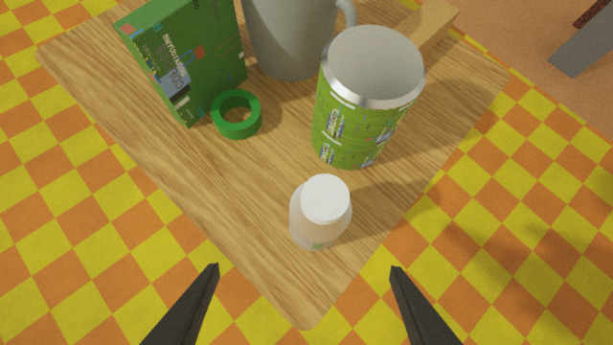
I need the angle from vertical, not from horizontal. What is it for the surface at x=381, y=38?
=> 90°
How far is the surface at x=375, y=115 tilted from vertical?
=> 0°
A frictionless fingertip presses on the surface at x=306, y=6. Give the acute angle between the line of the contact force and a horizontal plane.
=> 1°
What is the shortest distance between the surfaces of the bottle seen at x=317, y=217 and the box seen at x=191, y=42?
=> 13.7 cm
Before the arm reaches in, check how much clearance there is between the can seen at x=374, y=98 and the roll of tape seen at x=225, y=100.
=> 5.2 cm
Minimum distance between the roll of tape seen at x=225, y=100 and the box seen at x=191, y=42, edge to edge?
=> 0.5 cm
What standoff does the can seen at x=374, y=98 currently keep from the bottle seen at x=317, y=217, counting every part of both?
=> 3.8 cm
